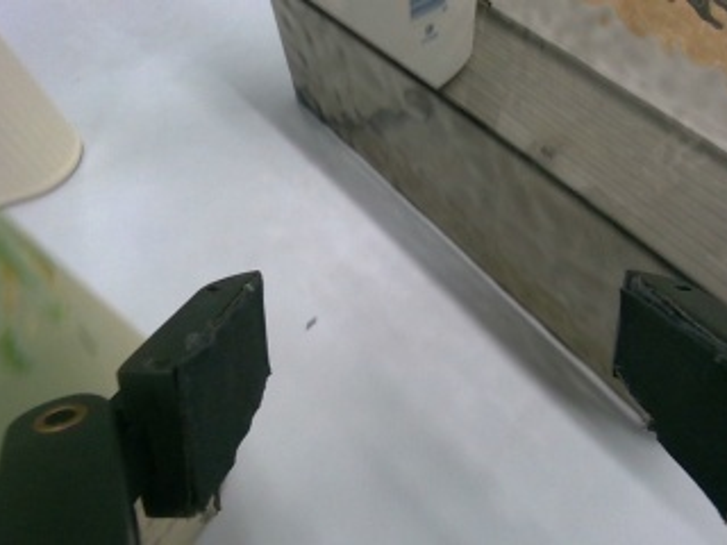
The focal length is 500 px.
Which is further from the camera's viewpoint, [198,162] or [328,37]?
[198,162]

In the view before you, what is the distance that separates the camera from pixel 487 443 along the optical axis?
0.182 m

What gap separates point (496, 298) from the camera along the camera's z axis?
212 mm

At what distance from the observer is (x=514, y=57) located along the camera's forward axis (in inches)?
11.49

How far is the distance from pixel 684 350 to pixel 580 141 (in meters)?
0.207

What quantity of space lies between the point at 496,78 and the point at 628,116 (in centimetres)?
7.7

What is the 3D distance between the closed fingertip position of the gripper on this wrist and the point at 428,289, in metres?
0.107

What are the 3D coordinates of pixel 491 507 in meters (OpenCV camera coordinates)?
(0.045, 0.083, 0.171)

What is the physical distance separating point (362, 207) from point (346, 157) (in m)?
0.035

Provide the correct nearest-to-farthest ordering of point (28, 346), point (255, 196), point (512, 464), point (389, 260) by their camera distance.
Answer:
1. point (28, 346)
2. point (512, 464)
3. point (389, 260)
4. point (255, 196)

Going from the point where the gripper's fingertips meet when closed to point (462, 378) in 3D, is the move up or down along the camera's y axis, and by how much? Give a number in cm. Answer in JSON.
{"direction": "down", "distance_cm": 3.6}

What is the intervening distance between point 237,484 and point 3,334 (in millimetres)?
119

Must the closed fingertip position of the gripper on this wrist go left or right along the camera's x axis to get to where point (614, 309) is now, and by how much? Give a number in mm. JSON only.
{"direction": "right", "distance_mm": 63}

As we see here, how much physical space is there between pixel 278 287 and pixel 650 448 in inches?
6.45

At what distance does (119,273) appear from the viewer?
0.237 m

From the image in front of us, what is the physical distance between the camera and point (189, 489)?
0.070 metres

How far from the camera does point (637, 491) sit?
168mm

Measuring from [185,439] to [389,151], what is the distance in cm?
18.0

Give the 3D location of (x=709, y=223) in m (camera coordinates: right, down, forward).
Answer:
(0.164, -0.023, 0.221)

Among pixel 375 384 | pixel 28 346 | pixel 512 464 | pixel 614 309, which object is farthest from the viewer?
pixel 375 384

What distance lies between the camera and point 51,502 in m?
0.053

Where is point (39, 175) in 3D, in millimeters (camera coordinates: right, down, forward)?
(-168, -50, 268)

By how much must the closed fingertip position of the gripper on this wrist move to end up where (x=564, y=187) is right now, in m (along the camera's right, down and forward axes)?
(0.043, -0.032, 0.031)

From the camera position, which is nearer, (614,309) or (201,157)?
(614,309)

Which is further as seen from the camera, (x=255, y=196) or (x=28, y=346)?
(x=255, y=196)

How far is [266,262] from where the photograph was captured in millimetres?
233

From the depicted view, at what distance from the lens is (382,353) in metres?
0.204
